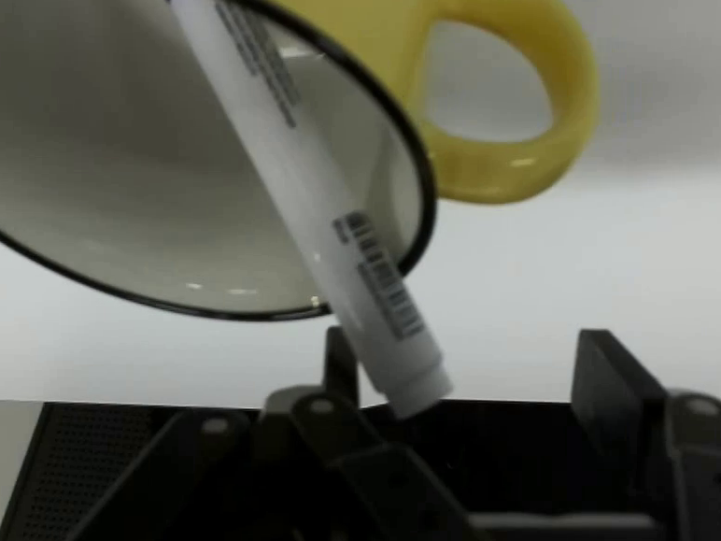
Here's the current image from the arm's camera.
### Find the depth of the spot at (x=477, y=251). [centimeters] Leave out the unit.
28.8

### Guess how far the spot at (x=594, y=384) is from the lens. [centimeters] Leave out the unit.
16.1

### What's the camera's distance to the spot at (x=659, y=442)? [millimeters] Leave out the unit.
129

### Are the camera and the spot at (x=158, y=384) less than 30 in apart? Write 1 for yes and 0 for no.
1

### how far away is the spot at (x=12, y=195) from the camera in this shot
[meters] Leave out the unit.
0.140

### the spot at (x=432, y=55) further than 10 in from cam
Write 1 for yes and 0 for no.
0

